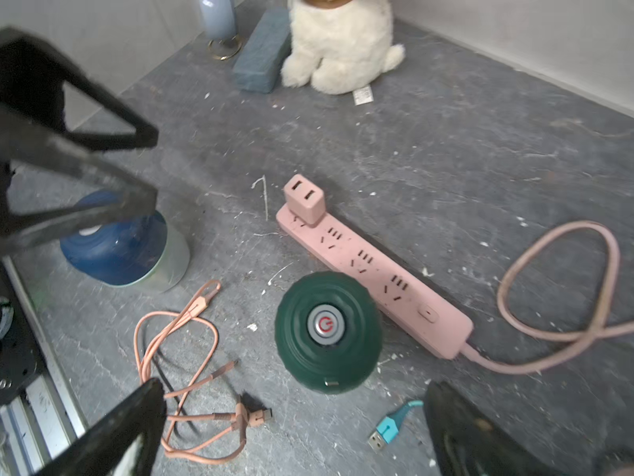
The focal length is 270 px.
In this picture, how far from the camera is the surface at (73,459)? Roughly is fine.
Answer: 5 centimeters
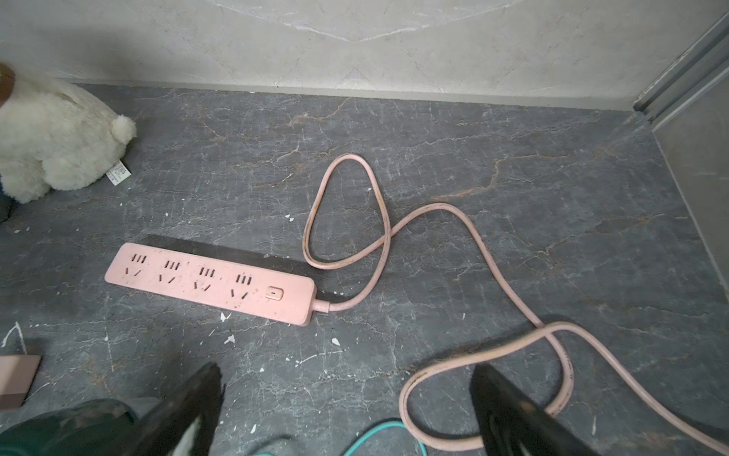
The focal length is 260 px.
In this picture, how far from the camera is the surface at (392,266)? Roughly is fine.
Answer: 29 centimeters
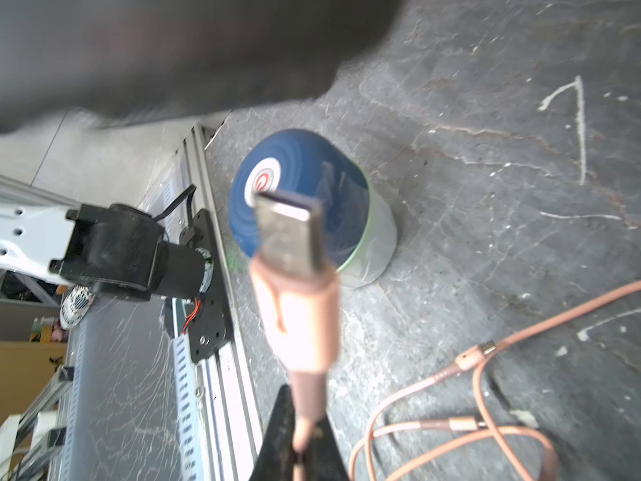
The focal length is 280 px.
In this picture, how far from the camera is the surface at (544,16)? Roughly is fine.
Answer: 20 centimeters
